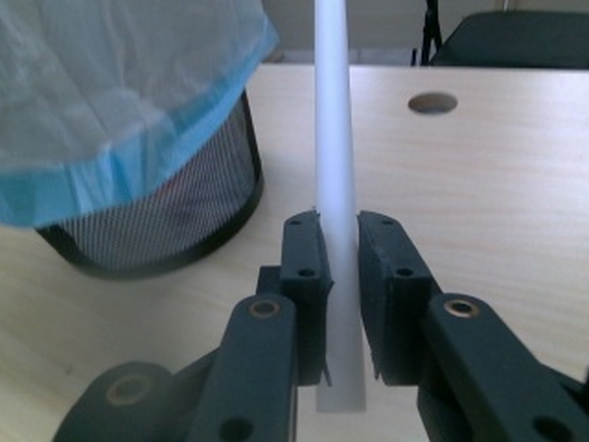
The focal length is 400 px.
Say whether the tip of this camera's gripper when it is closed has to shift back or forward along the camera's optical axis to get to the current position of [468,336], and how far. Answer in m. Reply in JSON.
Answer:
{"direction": "back", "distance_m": 0.051}

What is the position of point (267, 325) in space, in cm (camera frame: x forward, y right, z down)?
(6.4, -0.4, 1.7)

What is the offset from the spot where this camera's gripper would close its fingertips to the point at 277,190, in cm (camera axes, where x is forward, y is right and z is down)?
(24.5, -2.7, -3.3)

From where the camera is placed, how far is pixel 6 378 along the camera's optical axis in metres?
0.265

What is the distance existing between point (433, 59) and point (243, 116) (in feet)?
2.998

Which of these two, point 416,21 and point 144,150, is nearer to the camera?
point 144,150

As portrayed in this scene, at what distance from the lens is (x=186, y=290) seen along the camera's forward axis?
0.954 feet

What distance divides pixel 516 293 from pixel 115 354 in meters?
0.255

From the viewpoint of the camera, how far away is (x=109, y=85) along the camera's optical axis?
0.183 meters

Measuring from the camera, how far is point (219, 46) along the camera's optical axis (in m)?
0.233

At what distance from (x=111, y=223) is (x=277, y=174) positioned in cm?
15.6

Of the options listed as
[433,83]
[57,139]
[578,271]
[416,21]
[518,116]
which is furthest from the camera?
[416,21]

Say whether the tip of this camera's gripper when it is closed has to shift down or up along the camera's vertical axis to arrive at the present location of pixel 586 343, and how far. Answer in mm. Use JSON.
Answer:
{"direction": "down", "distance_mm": 59}

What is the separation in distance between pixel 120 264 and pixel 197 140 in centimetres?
13.5

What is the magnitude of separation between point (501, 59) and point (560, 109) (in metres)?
0.719

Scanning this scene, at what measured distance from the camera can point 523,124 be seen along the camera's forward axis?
36.2 centimetres

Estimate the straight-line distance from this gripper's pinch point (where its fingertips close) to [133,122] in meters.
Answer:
0.130

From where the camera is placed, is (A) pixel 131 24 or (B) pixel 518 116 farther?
(B) pixel 518 116

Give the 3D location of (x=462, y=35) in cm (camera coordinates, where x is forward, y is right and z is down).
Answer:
(111.4, 47.6, -52.3)

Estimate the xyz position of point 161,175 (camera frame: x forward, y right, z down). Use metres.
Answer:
(0.202, -0.067, -0.023)

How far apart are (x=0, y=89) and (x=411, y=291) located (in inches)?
6.94

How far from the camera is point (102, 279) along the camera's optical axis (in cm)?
31.6

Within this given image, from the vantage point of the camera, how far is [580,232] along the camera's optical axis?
0.261 metres

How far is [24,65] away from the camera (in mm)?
161

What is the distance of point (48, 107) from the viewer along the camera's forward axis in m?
0.171

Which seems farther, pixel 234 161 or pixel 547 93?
pixel 547 93

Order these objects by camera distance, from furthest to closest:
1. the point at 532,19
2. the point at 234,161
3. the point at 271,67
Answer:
the point at 532,19
the point at 271,67
the point at 234,161
